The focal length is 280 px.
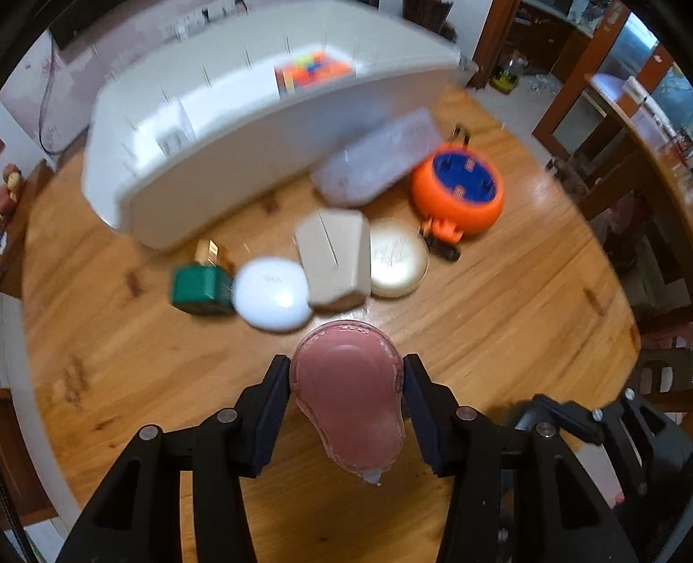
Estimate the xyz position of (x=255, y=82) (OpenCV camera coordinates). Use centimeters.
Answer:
(-11.0, -24.3, 25.9)

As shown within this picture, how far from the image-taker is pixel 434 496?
0.145 m

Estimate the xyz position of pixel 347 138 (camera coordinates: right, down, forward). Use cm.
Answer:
(0.1, -11.4, 20.0)

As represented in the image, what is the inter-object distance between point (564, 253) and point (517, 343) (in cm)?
11.2

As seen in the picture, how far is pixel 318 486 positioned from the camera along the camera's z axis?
0.146 metres

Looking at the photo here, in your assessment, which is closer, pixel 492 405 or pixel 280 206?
pixel 492 405

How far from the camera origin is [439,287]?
0.190 m

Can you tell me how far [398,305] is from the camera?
0.185 metres

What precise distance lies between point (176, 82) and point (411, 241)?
33.9 cm

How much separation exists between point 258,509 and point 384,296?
17.7 centimetres

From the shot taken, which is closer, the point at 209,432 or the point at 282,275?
the point at 209,432

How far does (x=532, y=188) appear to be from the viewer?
226 mm

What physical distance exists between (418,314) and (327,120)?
14.9 cm

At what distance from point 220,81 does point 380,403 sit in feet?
1.281

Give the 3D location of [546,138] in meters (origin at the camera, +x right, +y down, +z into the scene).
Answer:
(1.110, -0.809, 1.087)

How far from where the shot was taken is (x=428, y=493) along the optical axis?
5.72 inches

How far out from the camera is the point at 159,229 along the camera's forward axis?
15.9 centimetres

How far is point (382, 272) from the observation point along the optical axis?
0.174 metres

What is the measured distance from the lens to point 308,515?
13.8 centimetres

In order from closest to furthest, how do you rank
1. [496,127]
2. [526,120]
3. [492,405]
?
[492,405] → [496,127] → [526,120]

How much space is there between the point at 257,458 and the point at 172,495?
30 millimetres

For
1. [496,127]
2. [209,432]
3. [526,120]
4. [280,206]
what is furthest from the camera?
[526,120]
